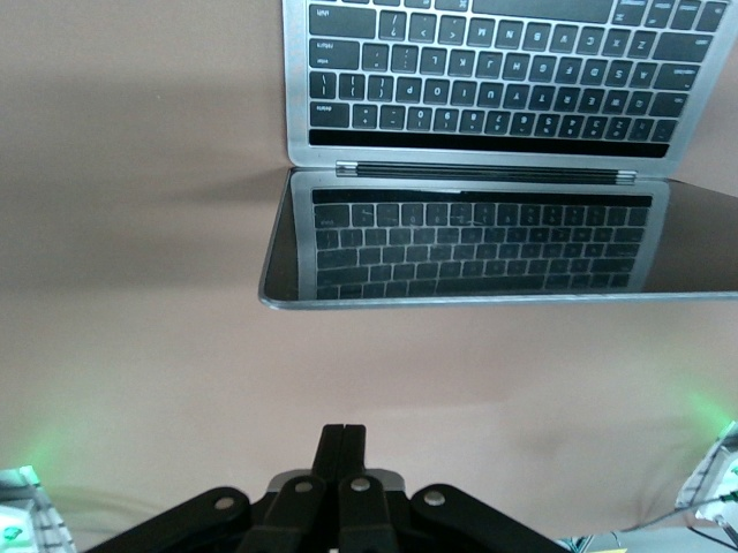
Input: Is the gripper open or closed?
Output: The gripper looks closed, with its tips together.
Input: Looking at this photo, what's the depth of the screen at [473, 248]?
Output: 231 mm
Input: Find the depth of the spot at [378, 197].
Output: 286 mm
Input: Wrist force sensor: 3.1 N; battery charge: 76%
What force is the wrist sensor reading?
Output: 3.1 N
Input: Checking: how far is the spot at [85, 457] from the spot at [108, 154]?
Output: 336 mm
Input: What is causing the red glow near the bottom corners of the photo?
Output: The glow is green, not red.
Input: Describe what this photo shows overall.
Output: An open silver laptop with black keys appears upside down on a plain beige surface, its keyboard reflected in the dark screen. Black gripper parts reach in from the bottom edge, and pale objects with green lights sit in the two lower corners.
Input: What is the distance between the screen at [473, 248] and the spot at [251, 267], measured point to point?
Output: 199 mm
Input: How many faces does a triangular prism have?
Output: Five
